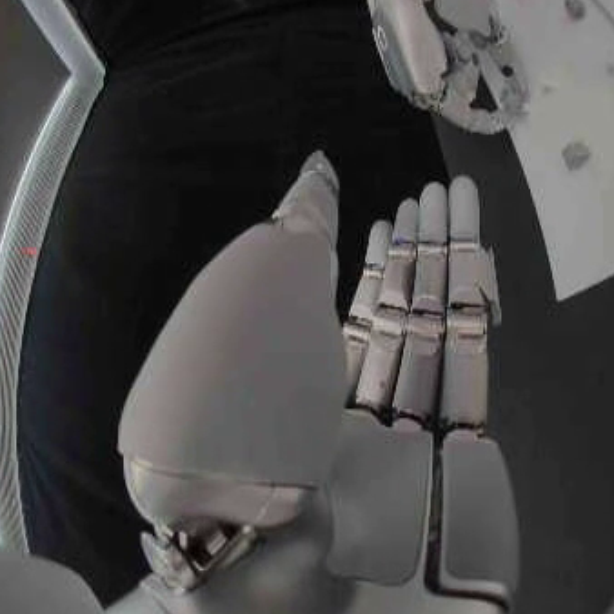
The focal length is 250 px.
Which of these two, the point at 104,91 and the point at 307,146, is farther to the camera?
the point at 104,91

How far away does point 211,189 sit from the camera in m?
0.771

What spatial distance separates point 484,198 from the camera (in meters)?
0.281

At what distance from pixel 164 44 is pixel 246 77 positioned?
772 millimetres

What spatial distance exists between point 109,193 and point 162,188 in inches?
12.77

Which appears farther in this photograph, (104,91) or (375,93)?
(104,91)

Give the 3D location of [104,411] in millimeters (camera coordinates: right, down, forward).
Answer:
(-667, 306, 640)

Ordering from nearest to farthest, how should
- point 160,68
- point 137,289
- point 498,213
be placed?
point 498,213 < point 137,289 < point 160,68

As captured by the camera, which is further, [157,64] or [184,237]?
[157,64]

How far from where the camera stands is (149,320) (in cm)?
71.5

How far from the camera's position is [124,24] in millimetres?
881

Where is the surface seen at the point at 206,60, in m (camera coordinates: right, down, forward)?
(-0.510, -0.966, 0.906)

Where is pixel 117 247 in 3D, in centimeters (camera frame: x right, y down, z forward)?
(-74.0, -15.9, 77.7)

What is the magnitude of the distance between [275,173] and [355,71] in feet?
1.709

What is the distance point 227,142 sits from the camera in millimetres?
801

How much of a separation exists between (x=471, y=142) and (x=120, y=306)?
1.038 m

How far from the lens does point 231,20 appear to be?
95.3cm

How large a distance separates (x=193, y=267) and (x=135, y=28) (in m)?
1.581

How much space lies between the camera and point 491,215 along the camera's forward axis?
26.8cm

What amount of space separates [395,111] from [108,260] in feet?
3.907

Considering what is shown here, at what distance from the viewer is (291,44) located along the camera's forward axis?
871 millimetres

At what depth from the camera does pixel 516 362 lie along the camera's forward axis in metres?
0.216

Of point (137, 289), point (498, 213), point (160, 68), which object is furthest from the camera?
point (160, 68)
